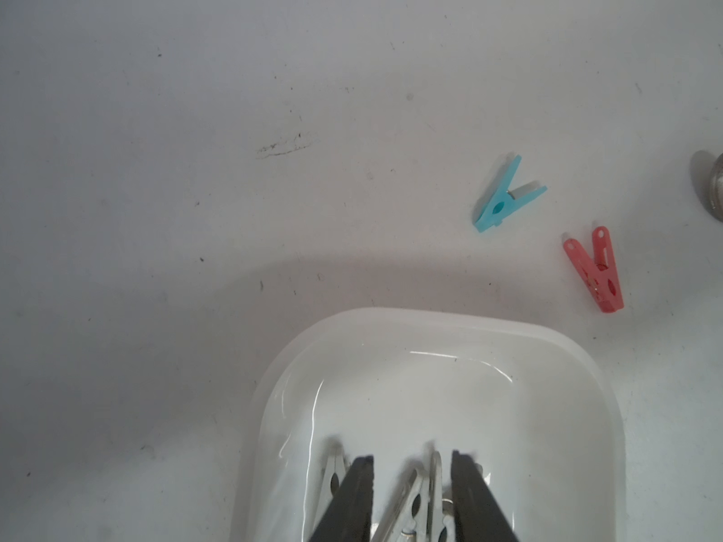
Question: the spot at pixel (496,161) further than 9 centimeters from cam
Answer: Yes.

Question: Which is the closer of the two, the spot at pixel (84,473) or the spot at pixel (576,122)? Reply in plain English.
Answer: The spot at pixel (84,473) is closer to the camera.

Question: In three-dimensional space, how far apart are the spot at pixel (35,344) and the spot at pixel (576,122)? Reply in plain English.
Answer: Approximately 37.6 centimeters.

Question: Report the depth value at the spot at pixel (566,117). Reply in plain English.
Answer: I'd say 22.6 centimeters.

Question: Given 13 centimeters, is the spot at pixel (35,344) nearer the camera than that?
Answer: No.

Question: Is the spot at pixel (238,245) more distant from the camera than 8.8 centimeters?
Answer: Yes.

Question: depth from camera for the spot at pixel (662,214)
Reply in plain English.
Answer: 21.6 centimeters or so.

